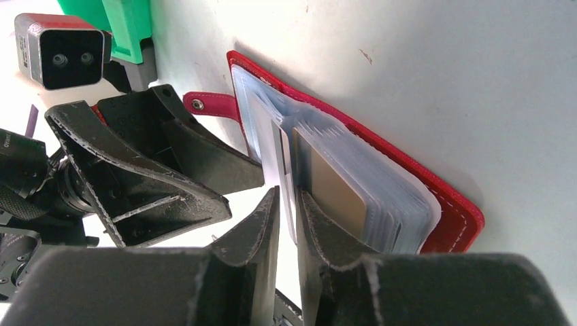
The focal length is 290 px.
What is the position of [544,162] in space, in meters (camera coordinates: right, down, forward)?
(0.059, 0.000, 0.067)

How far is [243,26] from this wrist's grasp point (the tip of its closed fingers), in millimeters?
96

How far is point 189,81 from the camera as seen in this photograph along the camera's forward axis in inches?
12.25

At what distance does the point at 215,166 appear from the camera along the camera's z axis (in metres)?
0.22

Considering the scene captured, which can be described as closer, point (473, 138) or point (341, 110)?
point (473, 138)

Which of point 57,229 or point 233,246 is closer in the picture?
point 233,246

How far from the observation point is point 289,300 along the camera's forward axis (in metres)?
0.36

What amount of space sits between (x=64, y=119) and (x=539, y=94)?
0.21 meters

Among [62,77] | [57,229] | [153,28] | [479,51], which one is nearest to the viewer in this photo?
[479,51]

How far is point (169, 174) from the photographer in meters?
0.17

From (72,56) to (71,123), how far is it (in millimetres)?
65

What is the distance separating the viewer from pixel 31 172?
225mm

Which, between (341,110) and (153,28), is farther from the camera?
(153,28)

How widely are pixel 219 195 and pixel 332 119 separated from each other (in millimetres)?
85

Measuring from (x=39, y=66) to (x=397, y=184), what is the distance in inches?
9.11

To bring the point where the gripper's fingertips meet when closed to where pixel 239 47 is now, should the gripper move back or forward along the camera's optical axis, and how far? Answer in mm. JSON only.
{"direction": "forward", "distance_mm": 25}

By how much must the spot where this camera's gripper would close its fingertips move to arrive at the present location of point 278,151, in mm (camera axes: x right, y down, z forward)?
(-5, -23, 3)

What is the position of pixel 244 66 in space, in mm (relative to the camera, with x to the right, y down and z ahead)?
(-27, -56, 170)

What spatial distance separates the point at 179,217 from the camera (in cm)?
18.4

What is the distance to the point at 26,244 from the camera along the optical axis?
0.24 metres

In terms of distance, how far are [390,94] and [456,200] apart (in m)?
0.04

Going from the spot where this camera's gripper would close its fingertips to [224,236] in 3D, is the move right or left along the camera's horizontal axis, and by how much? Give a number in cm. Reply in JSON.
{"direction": "left", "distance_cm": 1.8}

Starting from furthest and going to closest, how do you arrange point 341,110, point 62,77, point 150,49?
1. point 150,49
2. point 62,77
3. point 341,110

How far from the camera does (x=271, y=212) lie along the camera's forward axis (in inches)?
4.20

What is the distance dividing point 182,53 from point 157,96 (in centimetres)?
8.3

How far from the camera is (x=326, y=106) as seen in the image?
125 mm

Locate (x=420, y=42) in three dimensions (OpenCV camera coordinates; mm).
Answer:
(35, -33, 80)
